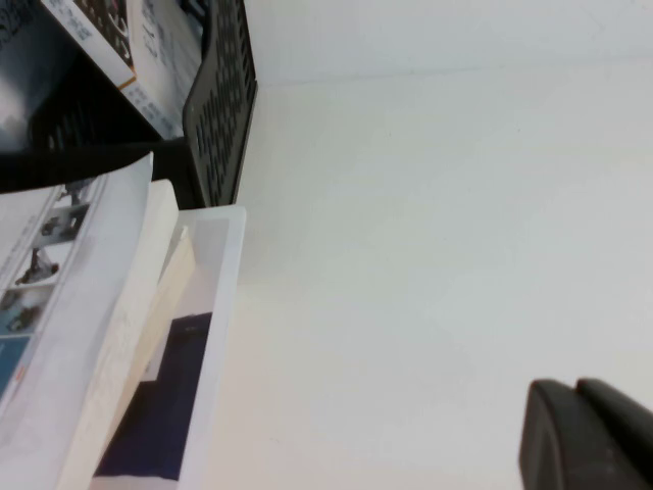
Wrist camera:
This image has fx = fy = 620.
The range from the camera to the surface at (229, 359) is 34 centimetres.
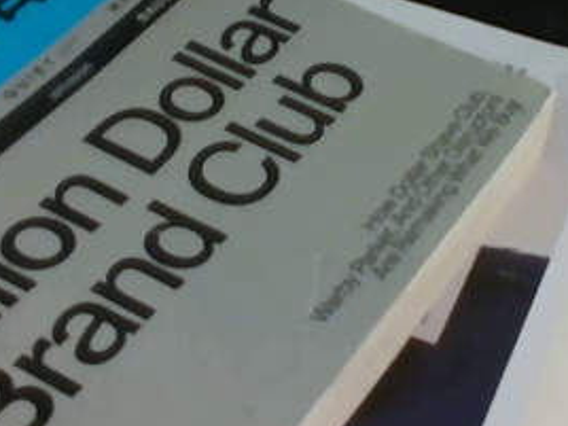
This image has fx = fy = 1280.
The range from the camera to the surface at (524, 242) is 34 centimetres.
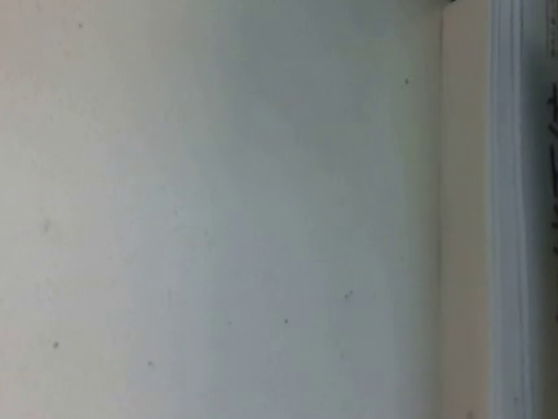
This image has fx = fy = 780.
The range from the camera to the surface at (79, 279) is 21 centimetres.
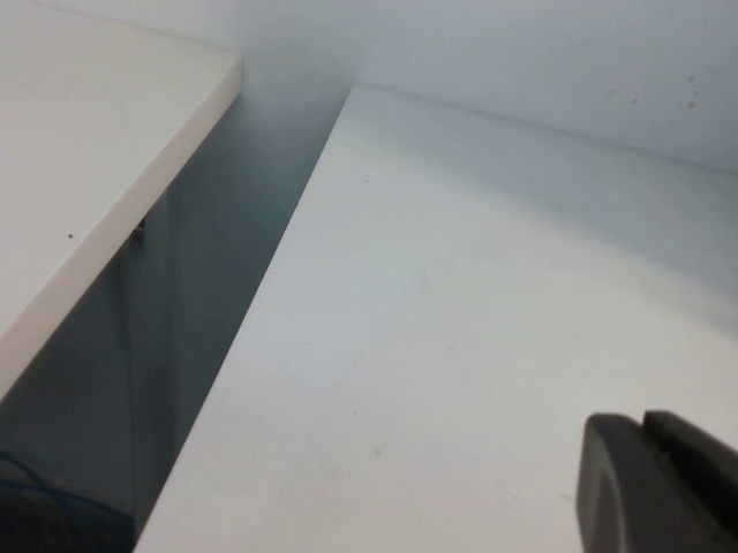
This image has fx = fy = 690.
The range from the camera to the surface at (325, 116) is 59 centimetres.
